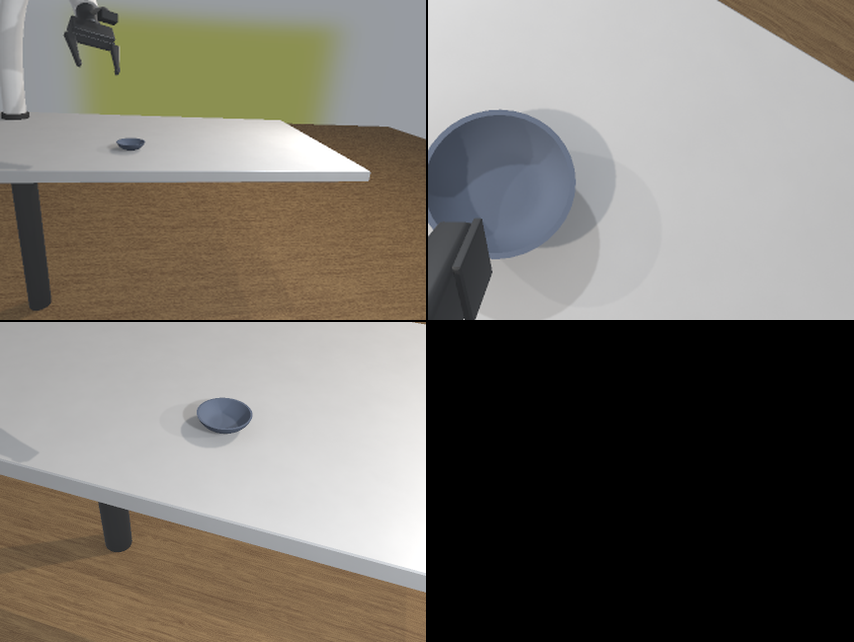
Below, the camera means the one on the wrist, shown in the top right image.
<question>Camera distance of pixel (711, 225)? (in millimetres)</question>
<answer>Its depth is about 341 mm.</answer>
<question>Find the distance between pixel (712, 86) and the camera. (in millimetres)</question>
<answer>364 mm or so.</answer>
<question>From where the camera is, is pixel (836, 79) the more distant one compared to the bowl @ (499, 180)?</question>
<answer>Yes.</answer>
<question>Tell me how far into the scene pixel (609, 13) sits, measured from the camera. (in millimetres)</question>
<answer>Around 366 mm.</answer>
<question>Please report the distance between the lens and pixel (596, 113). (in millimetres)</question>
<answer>348 mm or so.</answer>
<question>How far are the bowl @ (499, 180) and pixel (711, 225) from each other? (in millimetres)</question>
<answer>122 mm or so.</answer>
